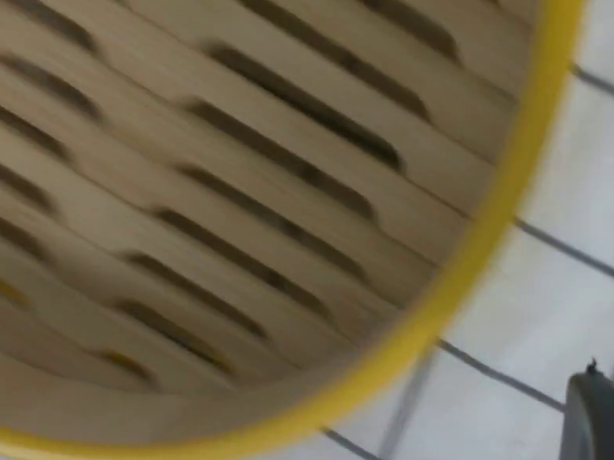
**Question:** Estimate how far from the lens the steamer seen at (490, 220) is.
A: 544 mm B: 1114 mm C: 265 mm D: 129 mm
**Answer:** D

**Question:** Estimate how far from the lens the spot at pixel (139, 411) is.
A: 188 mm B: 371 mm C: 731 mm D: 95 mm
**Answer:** A

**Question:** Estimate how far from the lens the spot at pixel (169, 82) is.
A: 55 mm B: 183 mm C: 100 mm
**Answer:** B

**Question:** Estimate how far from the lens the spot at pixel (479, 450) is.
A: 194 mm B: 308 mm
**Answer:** A

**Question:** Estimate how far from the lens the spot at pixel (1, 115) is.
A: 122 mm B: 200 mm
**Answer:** B

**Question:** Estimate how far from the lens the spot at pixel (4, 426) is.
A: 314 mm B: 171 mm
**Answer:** B

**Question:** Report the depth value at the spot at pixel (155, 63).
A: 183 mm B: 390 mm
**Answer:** A

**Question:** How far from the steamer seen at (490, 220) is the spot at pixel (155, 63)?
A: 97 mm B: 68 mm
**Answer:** A

